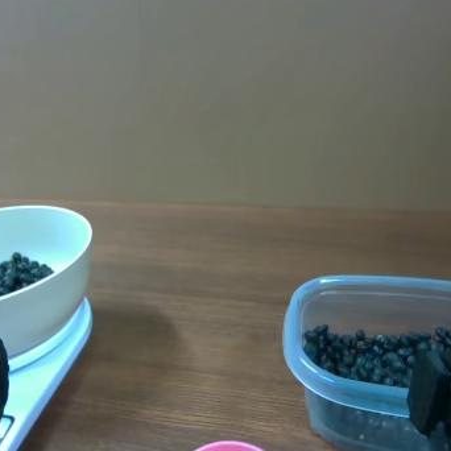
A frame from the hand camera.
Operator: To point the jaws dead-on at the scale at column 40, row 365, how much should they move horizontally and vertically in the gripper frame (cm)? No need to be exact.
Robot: 14 cm left, then 17 cm down
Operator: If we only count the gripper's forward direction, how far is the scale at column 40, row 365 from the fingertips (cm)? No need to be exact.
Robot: 18 cm
